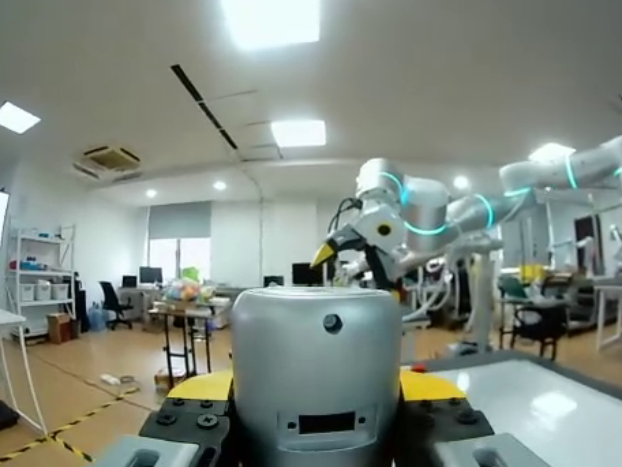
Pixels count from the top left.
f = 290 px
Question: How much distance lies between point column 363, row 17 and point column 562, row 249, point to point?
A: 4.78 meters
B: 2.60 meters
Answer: A

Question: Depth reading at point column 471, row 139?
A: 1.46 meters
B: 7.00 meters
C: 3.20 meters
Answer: C

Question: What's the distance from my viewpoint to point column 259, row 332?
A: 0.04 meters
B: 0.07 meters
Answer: B

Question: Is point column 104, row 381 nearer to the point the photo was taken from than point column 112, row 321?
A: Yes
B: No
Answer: A

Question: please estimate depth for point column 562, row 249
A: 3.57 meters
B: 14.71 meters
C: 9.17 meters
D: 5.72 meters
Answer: A

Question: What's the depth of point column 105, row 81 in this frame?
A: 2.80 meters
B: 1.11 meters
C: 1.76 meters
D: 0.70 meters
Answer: C

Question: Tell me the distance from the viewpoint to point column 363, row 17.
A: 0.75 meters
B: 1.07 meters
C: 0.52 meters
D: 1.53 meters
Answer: D

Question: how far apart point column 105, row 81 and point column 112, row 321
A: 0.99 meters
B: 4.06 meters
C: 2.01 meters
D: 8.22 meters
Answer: B

